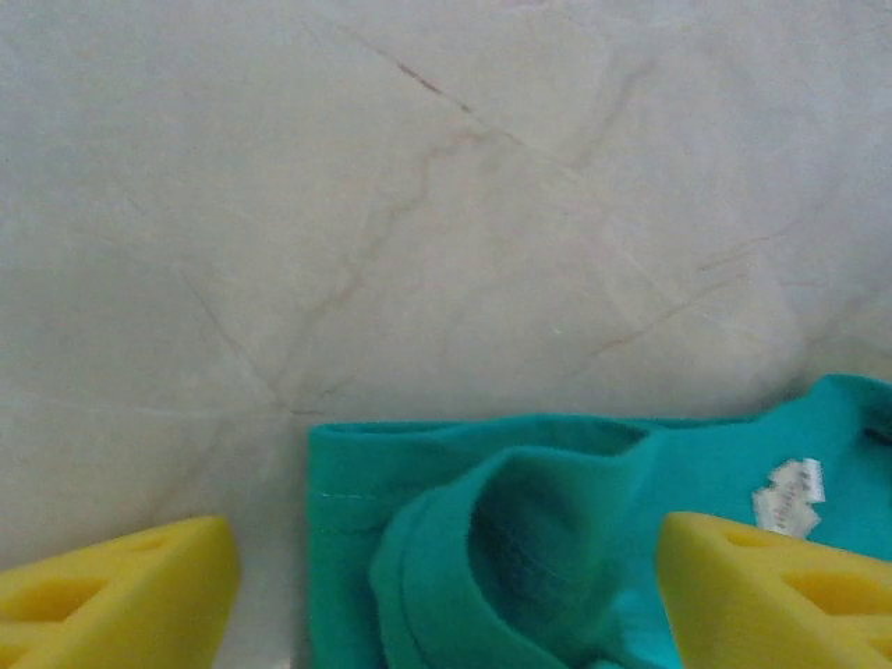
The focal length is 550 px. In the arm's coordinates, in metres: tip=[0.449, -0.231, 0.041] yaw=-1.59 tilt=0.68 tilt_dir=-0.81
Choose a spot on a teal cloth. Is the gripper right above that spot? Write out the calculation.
Teal cloth: pixel (491, 544)
Going straight down, the gripper lands at: (396, 514)
Error right in the image ≈ 0.014 m
Error up in the image ≈ -0.005 m
Image right, in the arm's axes = (cos(yaw), sin(yaw)) = (cos(-1.59), sin(-1.59)) = (-0.019, -1.000)
Image up, in the arm's axes = (-sin(yaw), cos(yaw)) = (1.000, -0.019)
Move = error right × image right + error up × image up = 0.014 × (-0.019, -1.000) + (-0.005) × (1.000, -0.019) = (-0.005, -0.014) m
New position = tip + move = (0.449, -0.231) + (-0.005, -0.014) = (0.444, -0.245) m
Distance to move = √((-0.005)² + (-0.014)²) = 0.015 m
Lined up (within 0.02 m)? 0.015 < 0.02, so yes
